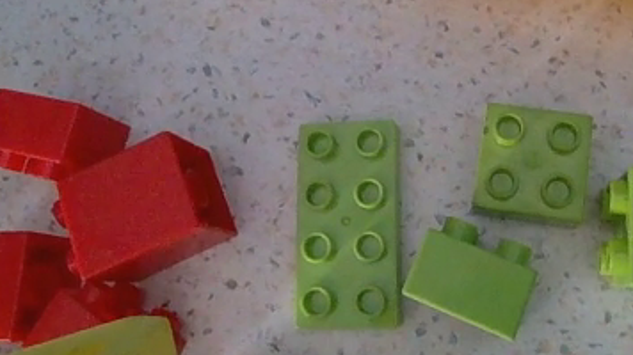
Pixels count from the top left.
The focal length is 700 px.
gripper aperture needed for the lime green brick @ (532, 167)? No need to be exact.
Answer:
3 cm
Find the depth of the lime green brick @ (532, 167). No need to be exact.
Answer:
20 cm
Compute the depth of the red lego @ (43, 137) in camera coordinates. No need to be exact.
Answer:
21 cm
